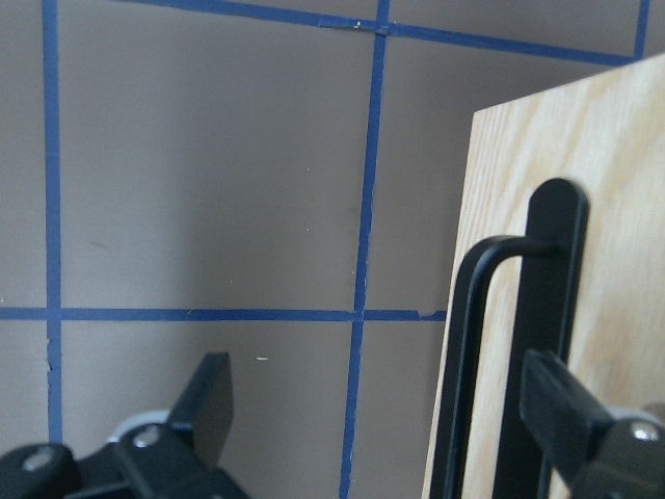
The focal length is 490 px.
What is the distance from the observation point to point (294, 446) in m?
0.422

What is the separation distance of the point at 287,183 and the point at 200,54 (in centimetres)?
11.5

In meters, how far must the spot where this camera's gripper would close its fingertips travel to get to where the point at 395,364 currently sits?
0.279

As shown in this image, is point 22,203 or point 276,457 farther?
point 276,457

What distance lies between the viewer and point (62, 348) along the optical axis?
1.226 feet

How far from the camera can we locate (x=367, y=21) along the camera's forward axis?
1.254 feet

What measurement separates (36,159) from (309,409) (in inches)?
11.35

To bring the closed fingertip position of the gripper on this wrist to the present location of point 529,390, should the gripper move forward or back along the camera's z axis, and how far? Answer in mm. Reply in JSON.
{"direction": "back", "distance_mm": 21}

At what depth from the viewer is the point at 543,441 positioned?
0.128 metres

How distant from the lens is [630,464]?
90 millimetres

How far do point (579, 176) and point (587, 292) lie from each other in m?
0.050

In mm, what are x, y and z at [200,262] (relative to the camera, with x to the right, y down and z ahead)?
(-111, 12, 384)

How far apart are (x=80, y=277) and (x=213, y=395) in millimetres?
296

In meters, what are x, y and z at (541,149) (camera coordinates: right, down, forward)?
(0.096, -0.047, 0.231)

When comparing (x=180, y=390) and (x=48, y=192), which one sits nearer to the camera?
(x=48, y=192)

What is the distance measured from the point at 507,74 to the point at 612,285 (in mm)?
276

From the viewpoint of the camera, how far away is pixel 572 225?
0.204 m

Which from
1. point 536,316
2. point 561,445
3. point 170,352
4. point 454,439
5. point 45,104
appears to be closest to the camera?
point 561,445

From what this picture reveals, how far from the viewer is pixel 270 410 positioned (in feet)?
1.355

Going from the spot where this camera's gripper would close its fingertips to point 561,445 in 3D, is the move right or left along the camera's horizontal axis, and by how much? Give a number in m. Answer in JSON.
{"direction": "right", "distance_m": 0.043}

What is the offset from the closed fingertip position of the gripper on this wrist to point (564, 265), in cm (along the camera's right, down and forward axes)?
(8.3, -3.1, 4.5)

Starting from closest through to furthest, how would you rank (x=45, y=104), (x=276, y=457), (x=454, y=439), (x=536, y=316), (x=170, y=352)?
(x=454, y=439)
(x=536, y=316)
(x=45, y=104)
(x=170, y=352)
(x=276, y=457)

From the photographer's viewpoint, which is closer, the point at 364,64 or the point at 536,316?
the point at 536,316

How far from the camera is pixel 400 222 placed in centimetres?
41.0

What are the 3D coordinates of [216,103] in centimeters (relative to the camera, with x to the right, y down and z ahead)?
(-9.5, -11.0, 36.9)

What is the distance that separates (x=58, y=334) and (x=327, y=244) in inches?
8.61

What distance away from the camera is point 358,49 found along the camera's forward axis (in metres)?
0.384
